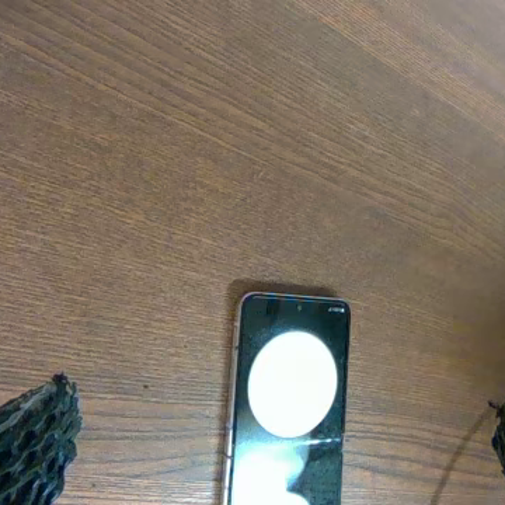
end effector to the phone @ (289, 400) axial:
11.6 centimetres
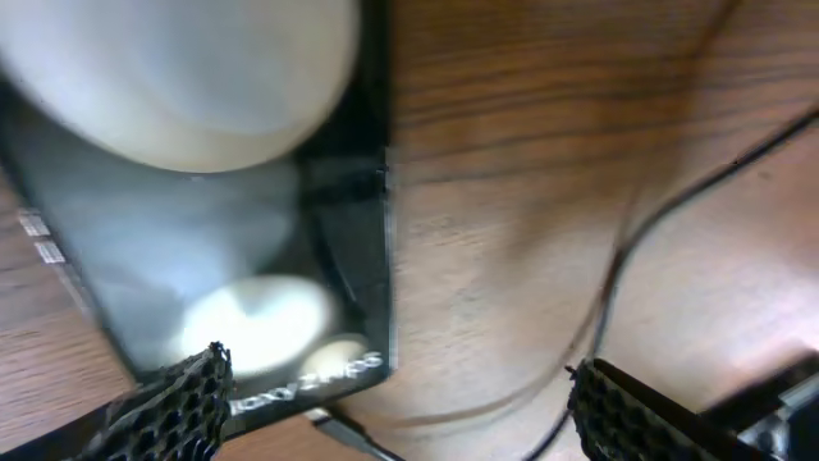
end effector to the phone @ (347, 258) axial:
3.0 centimetres
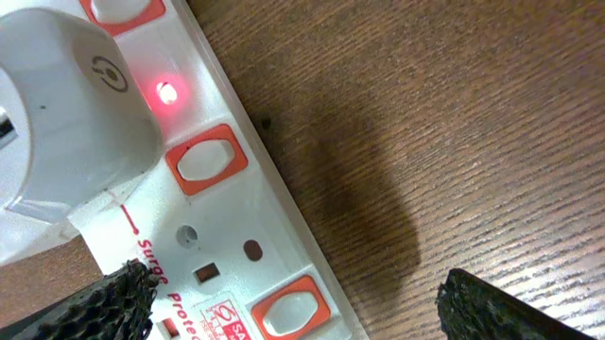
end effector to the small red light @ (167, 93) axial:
2.3 centimetres
